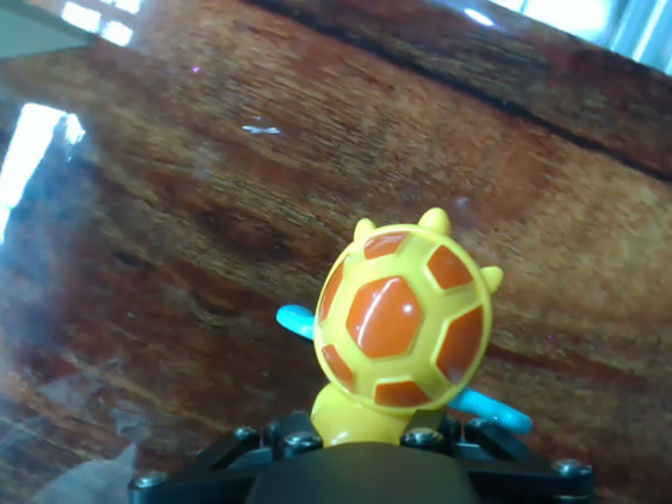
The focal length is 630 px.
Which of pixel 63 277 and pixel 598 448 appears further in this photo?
pixel 63 277

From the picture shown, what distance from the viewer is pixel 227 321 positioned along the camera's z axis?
0.477 m

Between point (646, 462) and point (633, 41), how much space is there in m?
0.294

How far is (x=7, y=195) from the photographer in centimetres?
49.1

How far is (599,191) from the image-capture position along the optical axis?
0.429 metres

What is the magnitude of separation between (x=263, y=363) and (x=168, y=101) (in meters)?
0.204

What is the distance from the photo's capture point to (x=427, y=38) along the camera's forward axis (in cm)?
43.5

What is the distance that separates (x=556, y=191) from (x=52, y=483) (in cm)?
44.2

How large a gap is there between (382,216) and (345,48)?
0.121 metres

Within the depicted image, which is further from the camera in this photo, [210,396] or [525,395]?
[210,396]

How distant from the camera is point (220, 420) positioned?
484 mm

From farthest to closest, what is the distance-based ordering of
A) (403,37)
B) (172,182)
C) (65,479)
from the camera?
(65,479), (172,182), (403,37)

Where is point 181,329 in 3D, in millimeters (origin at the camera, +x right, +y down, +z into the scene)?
(-116, 58, 483)

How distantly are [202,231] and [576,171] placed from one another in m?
0.271

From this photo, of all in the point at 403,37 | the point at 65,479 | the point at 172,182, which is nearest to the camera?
the point at 403,37

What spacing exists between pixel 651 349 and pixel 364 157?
0.243 metres

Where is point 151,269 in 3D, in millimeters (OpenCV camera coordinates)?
(-137, 13, 481)

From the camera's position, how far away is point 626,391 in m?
0.440

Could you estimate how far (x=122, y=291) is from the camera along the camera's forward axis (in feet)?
1.596

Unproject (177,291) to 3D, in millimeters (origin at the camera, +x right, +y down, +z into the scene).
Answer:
(-118, 30, 480)

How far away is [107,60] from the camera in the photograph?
46.9cm

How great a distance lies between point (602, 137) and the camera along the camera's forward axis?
16.73 inches

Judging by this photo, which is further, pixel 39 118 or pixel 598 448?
pixel 39 118
